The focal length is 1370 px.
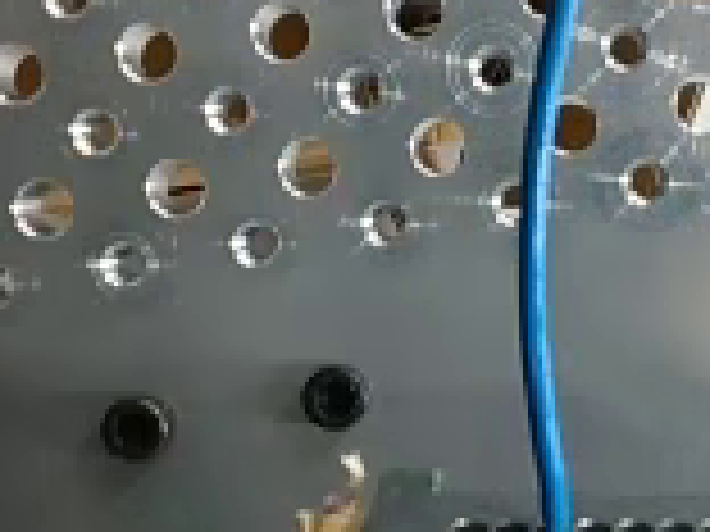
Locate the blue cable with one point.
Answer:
[534,252]

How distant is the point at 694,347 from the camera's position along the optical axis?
0.20 metres

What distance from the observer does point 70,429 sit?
219 mm

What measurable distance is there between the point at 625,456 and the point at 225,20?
8.9 centimetres

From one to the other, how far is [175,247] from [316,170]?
0.02 meters

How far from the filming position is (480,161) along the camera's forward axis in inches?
8.17

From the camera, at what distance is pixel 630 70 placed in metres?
0.20

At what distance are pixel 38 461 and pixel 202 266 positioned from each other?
40 mm

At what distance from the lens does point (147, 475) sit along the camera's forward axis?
0.713ft

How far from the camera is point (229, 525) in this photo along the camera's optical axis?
0.22 meters

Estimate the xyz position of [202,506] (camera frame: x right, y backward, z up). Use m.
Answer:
(-0.023, -0.216, -0.037)

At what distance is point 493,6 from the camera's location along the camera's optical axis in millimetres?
206

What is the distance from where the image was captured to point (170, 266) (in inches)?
8.47

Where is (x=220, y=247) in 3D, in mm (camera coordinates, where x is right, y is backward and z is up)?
(-20, -214, 3)

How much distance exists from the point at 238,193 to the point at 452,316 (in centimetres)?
3.7
